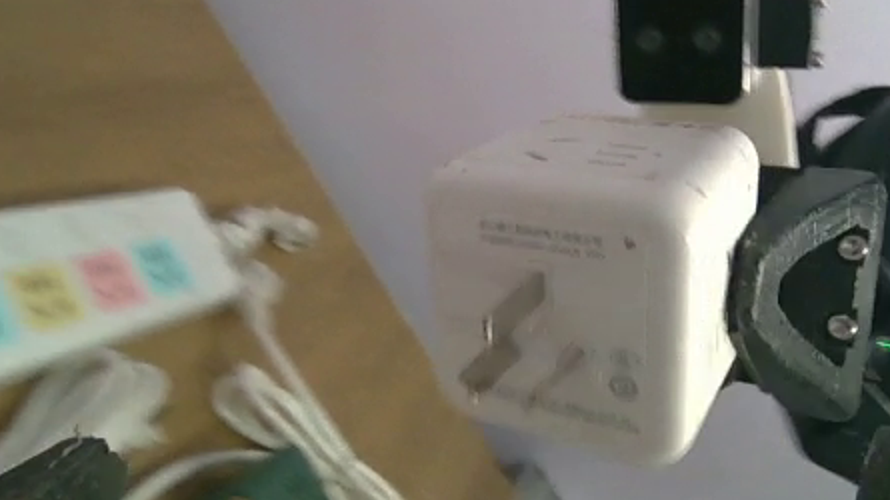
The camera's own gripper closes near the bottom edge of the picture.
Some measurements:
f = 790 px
How far away is the plug at pixel x=585, y=231 from the hand's fingertips?
Answer: 6 centimeters
